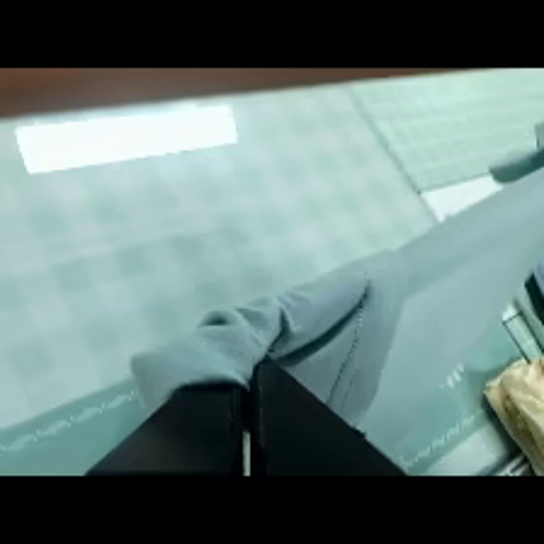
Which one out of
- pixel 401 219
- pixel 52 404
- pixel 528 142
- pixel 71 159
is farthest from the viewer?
pixel 528 142

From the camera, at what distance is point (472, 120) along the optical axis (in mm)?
1175

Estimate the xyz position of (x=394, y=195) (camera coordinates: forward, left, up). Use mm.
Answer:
(963, -233, 142)

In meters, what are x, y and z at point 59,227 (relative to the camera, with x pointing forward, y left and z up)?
(0.683, 0.227, 0.064)

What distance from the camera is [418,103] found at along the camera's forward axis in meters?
1.12

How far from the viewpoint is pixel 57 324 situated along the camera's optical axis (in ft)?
2.06

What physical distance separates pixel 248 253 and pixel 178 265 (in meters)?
0.10

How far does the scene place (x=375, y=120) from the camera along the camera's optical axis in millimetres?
1037

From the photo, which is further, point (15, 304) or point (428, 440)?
point (428, 440)

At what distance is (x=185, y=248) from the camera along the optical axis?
0.74 meters

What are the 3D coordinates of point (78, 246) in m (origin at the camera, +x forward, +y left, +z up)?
(0.681, 0.204, 0.041)

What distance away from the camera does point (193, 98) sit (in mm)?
872

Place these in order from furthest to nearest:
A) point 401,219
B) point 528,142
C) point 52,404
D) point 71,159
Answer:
point 528,142, point 401,219, point 71,159, point 52,404

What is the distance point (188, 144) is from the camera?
826mm

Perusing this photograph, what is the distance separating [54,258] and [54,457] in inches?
8.74

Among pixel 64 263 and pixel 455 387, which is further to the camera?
pixel 455 387

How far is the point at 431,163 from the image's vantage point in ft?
3.43

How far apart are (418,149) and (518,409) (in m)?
0.48

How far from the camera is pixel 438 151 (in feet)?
3.52

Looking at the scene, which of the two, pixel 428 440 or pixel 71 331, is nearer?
pixel 71 331

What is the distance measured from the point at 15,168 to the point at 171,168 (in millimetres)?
199

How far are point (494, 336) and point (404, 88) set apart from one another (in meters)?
0.51

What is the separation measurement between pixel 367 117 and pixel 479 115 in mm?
312
